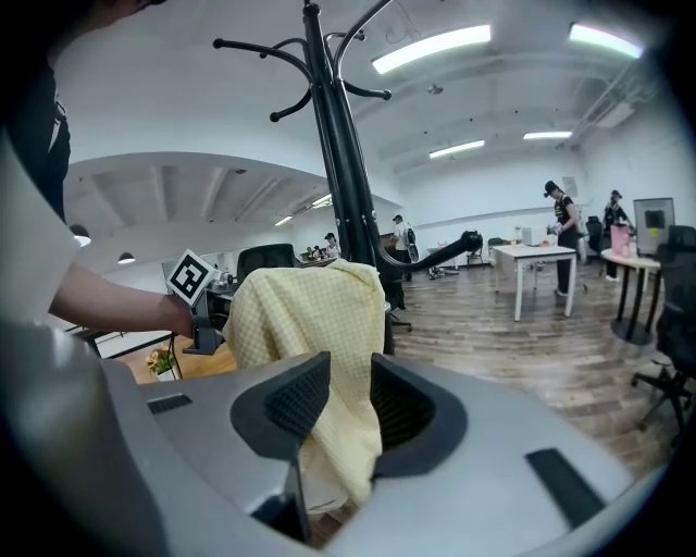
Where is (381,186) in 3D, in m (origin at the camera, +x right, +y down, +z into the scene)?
(0.721, -2.082, 3.504)

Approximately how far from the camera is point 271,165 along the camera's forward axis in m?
1.447

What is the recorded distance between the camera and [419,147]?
308.0cm

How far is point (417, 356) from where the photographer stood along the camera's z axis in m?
1.395

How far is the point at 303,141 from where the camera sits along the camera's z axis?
69.63 inches

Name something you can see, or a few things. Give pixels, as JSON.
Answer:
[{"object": "cloth", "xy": [305, 316]}]

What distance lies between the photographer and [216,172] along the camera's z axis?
280.3 cm

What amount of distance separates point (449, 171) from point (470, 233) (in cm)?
527.7

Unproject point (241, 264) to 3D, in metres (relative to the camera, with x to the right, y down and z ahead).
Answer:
(-0.540, -0.056, 0.733)

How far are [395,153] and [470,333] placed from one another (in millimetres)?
4055

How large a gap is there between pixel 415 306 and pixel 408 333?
2.763 ft

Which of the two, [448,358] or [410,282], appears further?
[410,282]

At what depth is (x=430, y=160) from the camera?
3686 millimetres

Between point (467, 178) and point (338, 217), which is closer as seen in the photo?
point (338, 217)

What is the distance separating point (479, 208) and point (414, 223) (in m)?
1.900

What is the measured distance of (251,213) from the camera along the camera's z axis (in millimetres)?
5025

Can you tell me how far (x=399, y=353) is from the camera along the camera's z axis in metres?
1.509
